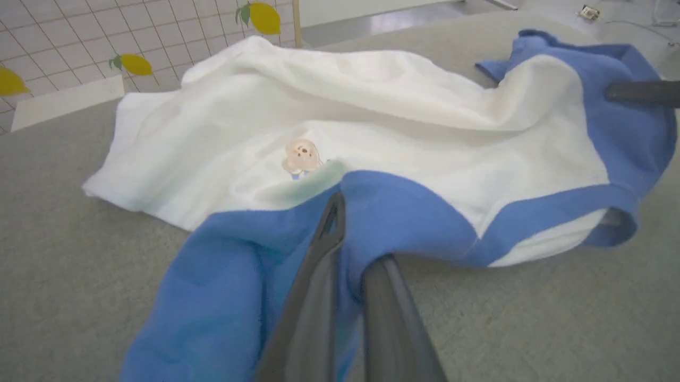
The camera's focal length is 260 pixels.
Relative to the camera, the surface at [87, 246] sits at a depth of 136 mm.
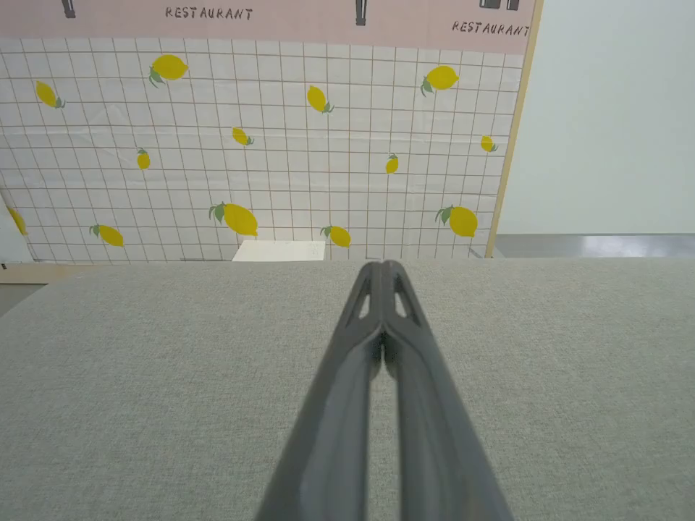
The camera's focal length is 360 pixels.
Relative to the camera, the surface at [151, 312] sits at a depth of 360 mm.
